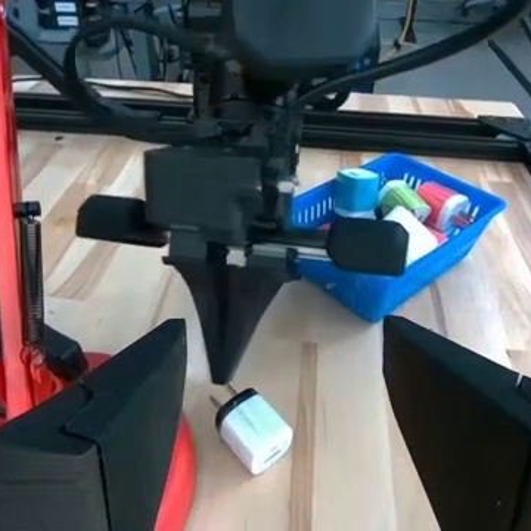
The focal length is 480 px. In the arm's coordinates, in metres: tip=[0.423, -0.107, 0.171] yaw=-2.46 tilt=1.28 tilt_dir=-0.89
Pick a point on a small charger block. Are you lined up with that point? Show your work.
Small charger block: at (254, 428)
Where the gripper would land if it went straight down: below the image
Gap right in the image ≈ -0.009 m
Gap up in the image ≈ 0.079 m
Image right, in the arm's axes = (cos(yaw), sin(yaw)) = (cos(-2.46), sin(-2.46)) = (-0.777, -0.630)
Image up, in the arm's axes = (-sin(yaw), cos(yaw)) = (0.630, -0.777)
Move = gap right · image right + gap up · image up = -0.009 · (-0.777, -0.630) + 0.079 · (0.630, -0.777) = (0.057, -0.056) m
Goal = tip + move = (0.423, -0.107) + (0.057, -0.056) = (0.480, -0.163) m
Distance to move = √(0.057² + (-0.056)²) = 0.080 m
Lined up (within 0.02 m)? 0.080 ≥ 0.02, so no
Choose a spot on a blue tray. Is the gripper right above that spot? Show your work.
Blue tray: at (372, 294)
Where the gripper would land if it went straight down: below the image
Gap right in the image ≈ 0.076 m
Gap up in the image ≈ 0.186 m
Image right, in the arm's axes = (cos(yaw), sin(yaw)) = (cos(-2.46), sin(-2.46)) = (-0.777, -0.630)
Image up, in the arm's axes = (-sin(yaw), cos(yaw)) = (0.630, -0.777)
Move = gap right · image right + gap up · image up = 0.076 · (-0.777, -0.630) + 0.186 · (0.630, -0.777) = (0.058, -0.192) m
Goal = tip + move = (0.423, -0.107) + (0.058, -0.192) = (0.481, -0.299) m
Distance to move = √(0.058² + (-0.192)²) = 0.201 m
Lined up (within 0.02 m)? 0.201 ≥ 0.02, so no
